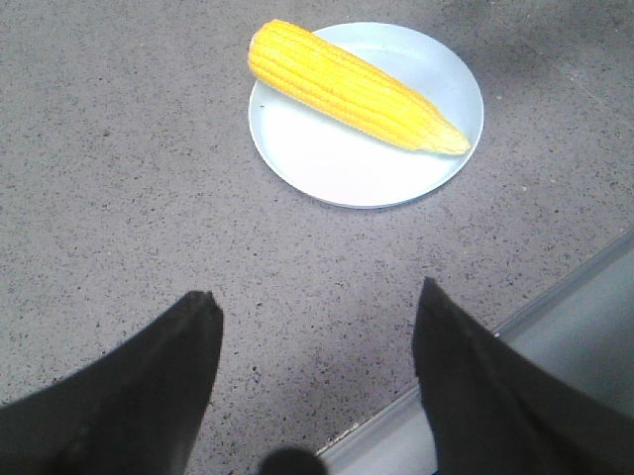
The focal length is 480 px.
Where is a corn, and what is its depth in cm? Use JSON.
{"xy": [298, 63], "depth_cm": 35.8}
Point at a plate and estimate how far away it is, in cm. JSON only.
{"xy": [327, 158], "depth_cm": 37.7}
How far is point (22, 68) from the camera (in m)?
0.447
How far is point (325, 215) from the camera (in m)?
0.359
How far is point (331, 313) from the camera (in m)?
0.324
